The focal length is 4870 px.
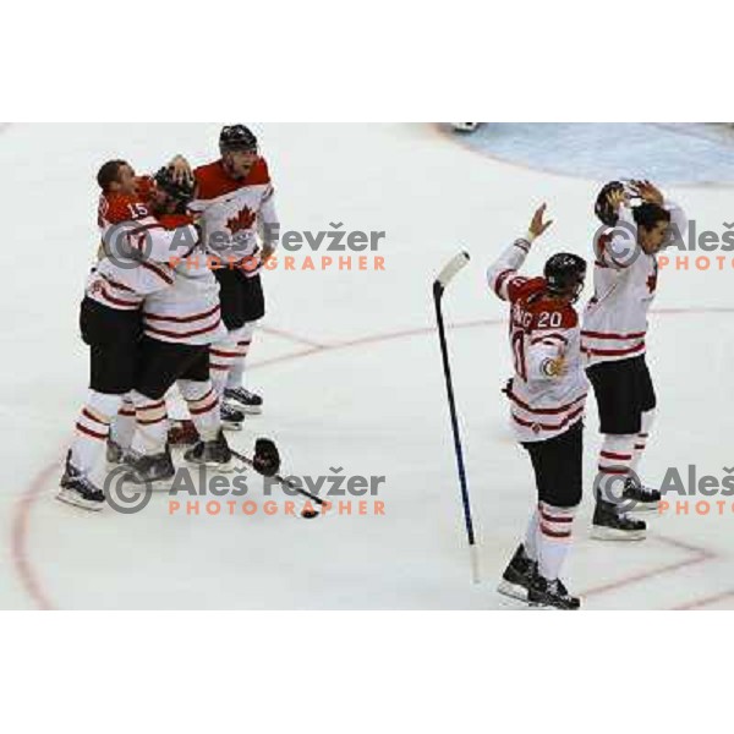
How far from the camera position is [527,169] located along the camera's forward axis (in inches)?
946

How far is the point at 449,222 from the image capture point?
2250cm

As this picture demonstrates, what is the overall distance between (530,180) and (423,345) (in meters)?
4.52

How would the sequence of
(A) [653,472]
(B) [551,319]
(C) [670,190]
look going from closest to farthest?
(B) [551,319], (A) [653,472], (C) [670,190]

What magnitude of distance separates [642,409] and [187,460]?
1.86 meters

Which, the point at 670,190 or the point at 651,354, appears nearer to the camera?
the point at 651,354

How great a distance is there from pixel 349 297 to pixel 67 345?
153 centimetres

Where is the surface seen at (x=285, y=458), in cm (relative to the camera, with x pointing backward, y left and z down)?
(-1697, 28, 32)

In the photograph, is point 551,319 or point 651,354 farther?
point 651,354

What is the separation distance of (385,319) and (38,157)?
5013 mm

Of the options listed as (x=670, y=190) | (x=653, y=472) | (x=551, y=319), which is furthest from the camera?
(x=670, y=190)

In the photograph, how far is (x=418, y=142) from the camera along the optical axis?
25078 mm

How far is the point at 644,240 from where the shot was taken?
15320 millimetres

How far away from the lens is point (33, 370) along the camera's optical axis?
741 inches

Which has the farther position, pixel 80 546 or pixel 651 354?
pixel 651 354

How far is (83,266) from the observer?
21422mm

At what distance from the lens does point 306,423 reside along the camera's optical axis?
17.7 m

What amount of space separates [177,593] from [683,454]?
111 inches

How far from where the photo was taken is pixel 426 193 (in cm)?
2333

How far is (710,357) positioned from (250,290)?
2.45 m

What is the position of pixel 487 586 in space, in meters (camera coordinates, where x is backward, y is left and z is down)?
(-14.88, -0.37, 0.67)

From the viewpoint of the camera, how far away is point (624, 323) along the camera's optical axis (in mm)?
15500

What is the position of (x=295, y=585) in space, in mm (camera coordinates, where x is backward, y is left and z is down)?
(-14914, 219, 668)
